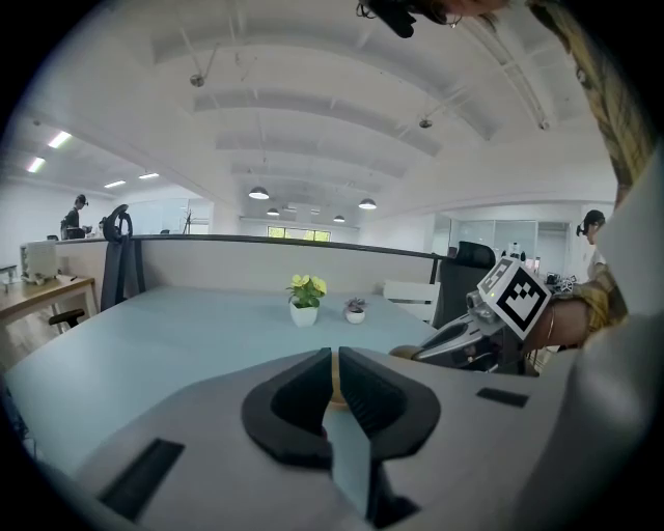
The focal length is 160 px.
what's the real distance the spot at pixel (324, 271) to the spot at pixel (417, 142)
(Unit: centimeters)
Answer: I'd say 396.2 cm.
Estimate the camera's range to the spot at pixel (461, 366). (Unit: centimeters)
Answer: 15.2 cm from the camera.
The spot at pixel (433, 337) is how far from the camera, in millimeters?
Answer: Approximately 214 mm.
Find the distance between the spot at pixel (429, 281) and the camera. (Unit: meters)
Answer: 1.000 m.
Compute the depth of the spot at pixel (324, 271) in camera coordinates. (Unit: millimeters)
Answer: It's about 785 mm away.
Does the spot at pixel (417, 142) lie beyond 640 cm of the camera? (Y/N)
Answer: N.
